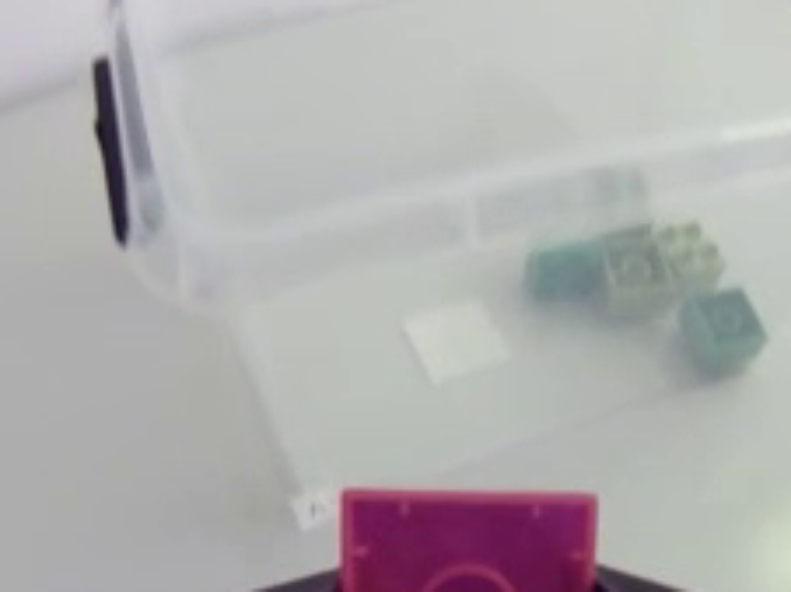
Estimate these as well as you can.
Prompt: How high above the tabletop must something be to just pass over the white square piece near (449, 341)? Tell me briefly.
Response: Its top is 0.108m up.

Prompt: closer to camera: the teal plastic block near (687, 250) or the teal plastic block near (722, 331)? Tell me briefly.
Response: The nearer one is the teal plastic block near (687, 250).

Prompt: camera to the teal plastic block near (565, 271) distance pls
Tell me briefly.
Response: Its depth is about 0.239m.

